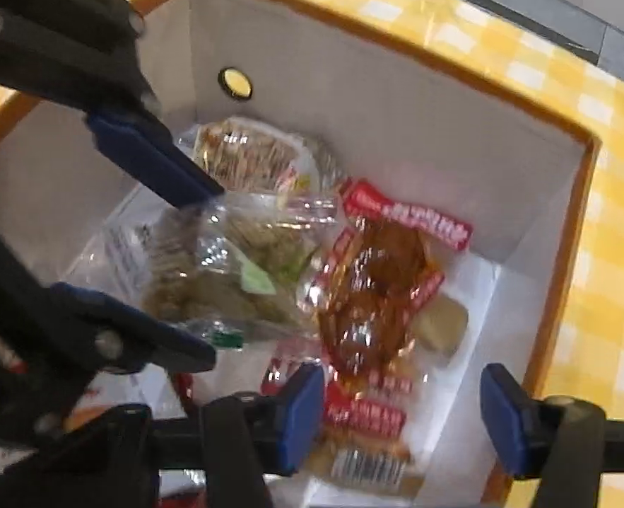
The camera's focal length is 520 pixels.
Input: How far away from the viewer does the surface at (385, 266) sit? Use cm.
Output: 24.7
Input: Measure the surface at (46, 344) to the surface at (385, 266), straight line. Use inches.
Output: 6.5
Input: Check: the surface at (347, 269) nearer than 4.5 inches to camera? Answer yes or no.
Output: no
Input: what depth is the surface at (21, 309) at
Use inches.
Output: 4.3
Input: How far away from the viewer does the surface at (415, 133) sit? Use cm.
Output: 24.7
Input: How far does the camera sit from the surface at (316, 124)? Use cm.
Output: 27.6
